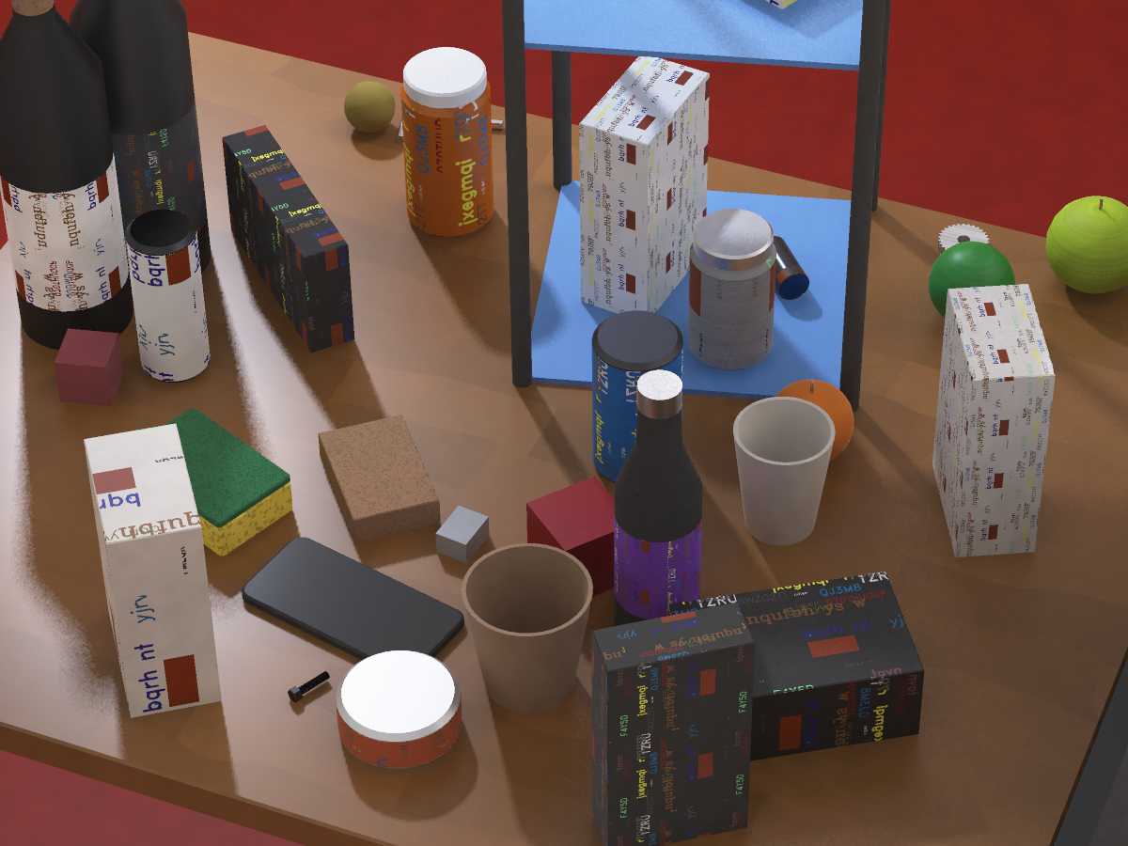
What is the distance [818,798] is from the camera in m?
2.242

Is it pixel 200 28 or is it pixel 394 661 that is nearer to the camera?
pixel 394 661

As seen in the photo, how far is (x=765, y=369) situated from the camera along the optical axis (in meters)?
2.557

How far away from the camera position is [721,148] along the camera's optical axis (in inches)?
168.63

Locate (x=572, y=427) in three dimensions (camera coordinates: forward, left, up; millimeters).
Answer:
(2519, -7, -3)

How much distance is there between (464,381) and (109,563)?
0.440 m

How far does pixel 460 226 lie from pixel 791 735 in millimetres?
605

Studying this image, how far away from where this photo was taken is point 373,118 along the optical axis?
2.766 meters

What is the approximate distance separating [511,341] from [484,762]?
15.38 inches

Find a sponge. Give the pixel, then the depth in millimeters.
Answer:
[230, 483], 2425 millimeters

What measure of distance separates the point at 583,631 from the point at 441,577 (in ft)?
0.551

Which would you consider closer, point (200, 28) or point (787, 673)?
point (787, 673)

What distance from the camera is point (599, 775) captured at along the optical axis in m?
2.181

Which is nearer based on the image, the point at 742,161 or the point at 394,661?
the point at 394,661

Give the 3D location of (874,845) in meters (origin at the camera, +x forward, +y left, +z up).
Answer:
(2.211, -0.206, -0.280)

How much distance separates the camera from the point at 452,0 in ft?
14.869

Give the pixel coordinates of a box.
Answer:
[993,419]

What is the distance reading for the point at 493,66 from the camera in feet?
14.500

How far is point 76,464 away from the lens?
98.17 inches
